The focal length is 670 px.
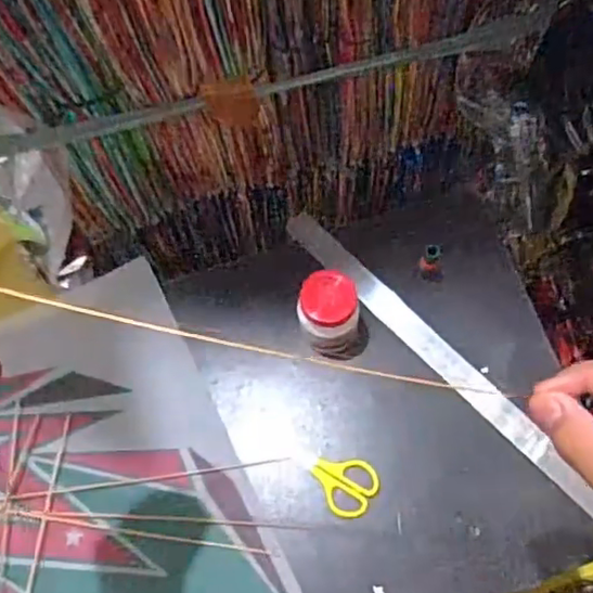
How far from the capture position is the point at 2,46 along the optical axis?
527 millimetres

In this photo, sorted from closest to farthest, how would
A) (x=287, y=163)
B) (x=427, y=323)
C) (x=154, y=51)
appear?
(x=154, y=51) < (x=427, y=323) < (x=287, y=163)

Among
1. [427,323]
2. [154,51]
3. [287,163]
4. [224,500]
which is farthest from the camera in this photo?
[287,163]

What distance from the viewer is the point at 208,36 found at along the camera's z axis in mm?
573

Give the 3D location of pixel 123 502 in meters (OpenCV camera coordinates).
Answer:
(-0.165, 0.197, 0.644)

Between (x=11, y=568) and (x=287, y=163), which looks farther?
(x=287, y=163)

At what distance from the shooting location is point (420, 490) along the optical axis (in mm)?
625

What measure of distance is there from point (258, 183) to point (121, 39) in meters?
0.265

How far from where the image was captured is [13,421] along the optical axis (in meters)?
0.658

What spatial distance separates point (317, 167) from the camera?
0.788 metres

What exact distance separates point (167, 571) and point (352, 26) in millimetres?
528

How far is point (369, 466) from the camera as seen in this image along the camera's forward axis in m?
0.631

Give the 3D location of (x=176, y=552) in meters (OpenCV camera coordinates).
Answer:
(-0.112, 0.239, 0.625)

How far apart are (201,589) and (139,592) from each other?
5.7 cm

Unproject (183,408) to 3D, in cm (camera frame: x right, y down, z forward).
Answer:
(-11.0, 11.1, 66.4)

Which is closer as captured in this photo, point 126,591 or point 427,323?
point 126,591

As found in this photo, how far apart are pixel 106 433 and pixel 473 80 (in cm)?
52.4

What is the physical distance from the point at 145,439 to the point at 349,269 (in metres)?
0.265

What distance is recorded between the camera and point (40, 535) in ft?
2.057

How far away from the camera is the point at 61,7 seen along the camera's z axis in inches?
20.12

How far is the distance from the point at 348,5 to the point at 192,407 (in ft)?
1.304

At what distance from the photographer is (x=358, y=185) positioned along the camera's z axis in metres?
0.837

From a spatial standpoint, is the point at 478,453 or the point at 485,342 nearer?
the point at 478,453
